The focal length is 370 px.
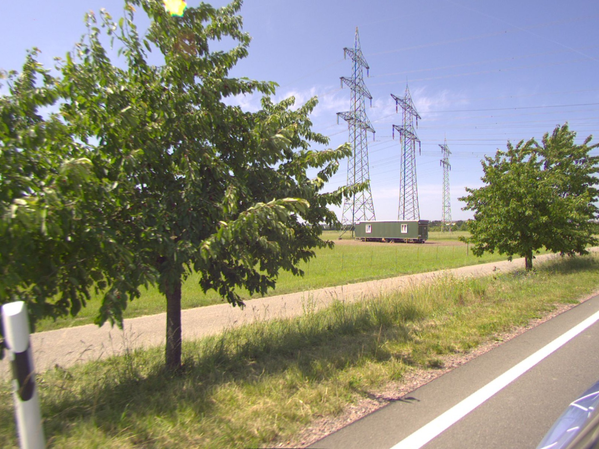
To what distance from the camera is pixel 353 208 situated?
79226mm

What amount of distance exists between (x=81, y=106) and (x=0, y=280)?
1.89 metres

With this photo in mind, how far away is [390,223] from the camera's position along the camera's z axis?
59.8 meters

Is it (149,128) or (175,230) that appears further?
(149,128)

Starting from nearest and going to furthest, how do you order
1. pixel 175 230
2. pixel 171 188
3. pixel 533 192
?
pixel 175 230 < pixel 171 188 < pixel 533 192

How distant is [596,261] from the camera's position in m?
16.1

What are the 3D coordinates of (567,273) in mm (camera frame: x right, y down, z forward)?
(8965, 1581, 12878)

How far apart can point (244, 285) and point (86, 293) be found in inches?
228

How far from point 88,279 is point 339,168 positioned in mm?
4723

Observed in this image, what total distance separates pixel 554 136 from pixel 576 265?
4.71 meters

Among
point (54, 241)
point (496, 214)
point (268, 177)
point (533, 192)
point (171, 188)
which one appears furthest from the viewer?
point (496, 214)

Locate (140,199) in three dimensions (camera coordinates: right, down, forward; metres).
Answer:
(-2.13, -0.32, 4.88)

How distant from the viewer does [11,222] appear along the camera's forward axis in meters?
2.48

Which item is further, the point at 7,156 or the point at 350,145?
the point at 350,145

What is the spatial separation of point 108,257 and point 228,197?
1.48m

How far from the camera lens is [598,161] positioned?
50.9 ft

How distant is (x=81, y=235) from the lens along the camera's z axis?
3303 millimetres

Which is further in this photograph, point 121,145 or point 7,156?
point 121,145

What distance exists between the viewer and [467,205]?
1646cm

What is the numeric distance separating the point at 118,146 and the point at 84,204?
3.64ft

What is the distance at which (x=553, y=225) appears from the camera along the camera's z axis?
14279mm

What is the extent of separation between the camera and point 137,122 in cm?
455

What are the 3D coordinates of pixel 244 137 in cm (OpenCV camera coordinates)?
(-77, -115, 508)
